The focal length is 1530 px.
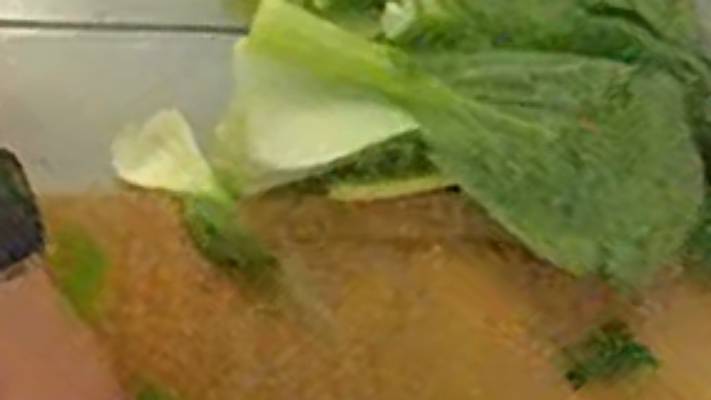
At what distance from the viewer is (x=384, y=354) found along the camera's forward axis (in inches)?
21.22

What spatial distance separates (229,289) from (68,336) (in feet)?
0.257

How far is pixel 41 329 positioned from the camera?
18.55 inches

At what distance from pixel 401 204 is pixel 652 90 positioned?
0.095 m

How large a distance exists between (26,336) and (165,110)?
137 millimetres

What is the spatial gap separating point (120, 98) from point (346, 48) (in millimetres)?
94

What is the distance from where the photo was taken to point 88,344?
19.28 inches

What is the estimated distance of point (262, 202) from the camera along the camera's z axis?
1.782ft

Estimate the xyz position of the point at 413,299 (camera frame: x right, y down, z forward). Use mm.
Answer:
(20, 34, 537)

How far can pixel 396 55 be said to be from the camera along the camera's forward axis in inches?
21.28

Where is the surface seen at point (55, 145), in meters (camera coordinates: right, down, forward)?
(-0.112, -0.020, 0.570)

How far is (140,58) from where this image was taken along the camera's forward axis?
1.914 ft

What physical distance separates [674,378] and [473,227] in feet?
0.276

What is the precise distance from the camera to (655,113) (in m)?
0.531

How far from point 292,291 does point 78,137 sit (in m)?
0.103

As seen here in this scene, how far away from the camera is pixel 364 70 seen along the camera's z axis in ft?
1.773

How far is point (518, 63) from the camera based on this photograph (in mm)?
539

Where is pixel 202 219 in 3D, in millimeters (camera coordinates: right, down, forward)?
(-54, 7, 545)
